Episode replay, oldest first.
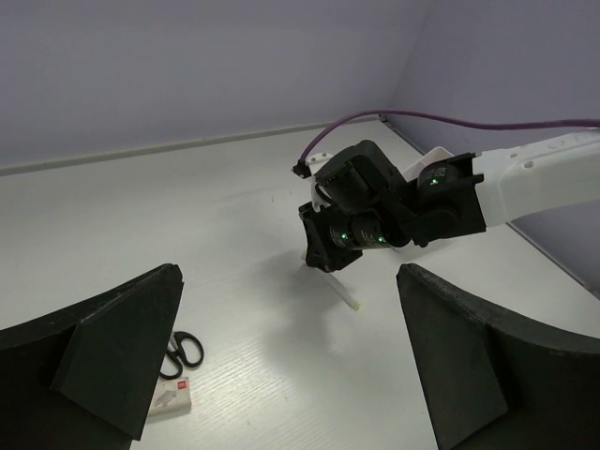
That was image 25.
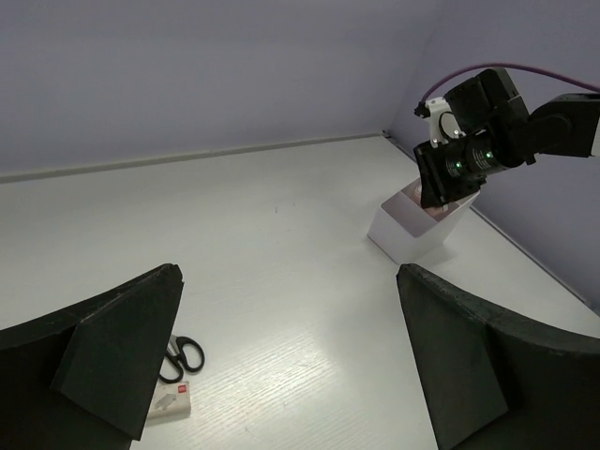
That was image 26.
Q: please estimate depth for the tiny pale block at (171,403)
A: 15.4 inches
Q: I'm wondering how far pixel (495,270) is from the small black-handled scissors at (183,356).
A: 23.2 inches
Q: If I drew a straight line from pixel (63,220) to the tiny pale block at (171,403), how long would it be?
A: 13.4 inches
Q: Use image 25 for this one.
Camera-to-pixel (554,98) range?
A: 28.0 inches
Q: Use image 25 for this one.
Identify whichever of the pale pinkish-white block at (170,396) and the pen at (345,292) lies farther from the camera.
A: the pen
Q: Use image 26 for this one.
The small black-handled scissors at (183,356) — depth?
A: 17.3 inches
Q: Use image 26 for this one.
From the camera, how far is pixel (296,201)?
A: 28.2 inches
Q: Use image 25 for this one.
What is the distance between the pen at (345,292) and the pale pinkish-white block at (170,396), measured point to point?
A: 10.9 inches
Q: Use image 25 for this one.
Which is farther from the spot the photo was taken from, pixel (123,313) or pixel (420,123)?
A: pixel (420,123)
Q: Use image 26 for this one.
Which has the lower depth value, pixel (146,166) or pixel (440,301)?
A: pixel (440,301)
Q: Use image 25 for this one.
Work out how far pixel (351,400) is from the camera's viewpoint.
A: 17.3 inches
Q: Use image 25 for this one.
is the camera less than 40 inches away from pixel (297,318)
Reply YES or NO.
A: YES
